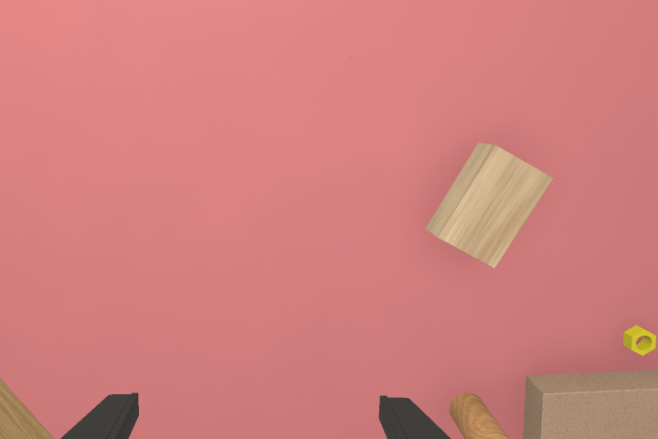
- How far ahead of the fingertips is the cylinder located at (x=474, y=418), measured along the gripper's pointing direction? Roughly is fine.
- Approximately 25 cm
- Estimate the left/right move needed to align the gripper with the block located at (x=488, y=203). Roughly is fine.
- Right 16 cm
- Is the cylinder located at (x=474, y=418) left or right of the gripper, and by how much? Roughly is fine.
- Right 17 cm
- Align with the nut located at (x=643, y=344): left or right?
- Right
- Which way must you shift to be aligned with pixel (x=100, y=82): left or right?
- Left
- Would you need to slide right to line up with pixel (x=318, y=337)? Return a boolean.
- True
